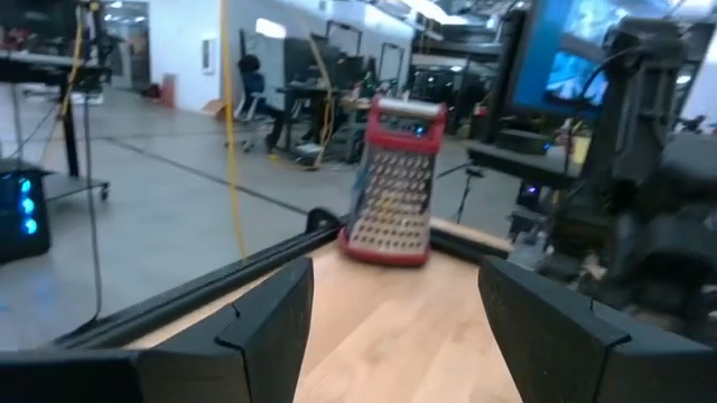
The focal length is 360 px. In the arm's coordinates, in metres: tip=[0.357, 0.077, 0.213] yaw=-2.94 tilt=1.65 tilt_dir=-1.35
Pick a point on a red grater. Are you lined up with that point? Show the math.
Red grater: pixel (391, 184)
Going straight down, the gripper lands: below the picture
Gap right in the picture: about 0.044 m
Gap up in the picture: about 0.443 m
Picture right, in the arm's axes = (cos(yaw), sin(yaw)) = (cos(-2.94), sin(-2.94)) = (-0.980, -0.200)
Picture up, in the arm's axes = (-sin(yaw), cos(yaw)) = (0.200, -0.980)
Move = gap right * picture right + gap up * picture up = 0.044 * (-0.980, -0.200) + 0.443 * (0.200, -0.980) = (0.045, -0.443) m
Target = tip + move = (0.357, 0.077) + (0.045, -0.443) = (0.402, -0.366) m
Length of the move = sqrt(0.045^2 + (-0.443)^2) = 0.445 m
Lined up (within 0.02 m)? 0.445 >= 0.02, so no
